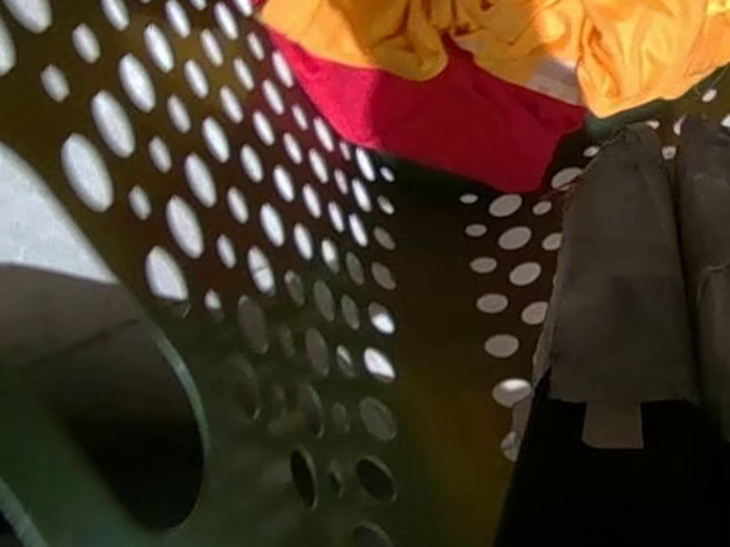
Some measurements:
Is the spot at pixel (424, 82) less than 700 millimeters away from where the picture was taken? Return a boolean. true
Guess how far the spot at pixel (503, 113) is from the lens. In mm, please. 477
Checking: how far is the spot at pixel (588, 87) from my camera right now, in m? 0.449
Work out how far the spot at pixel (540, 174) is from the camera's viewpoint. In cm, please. 49.8
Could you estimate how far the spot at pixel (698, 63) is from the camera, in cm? 45.6
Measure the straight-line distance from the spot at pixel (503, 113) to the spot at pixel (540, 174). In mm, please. 43
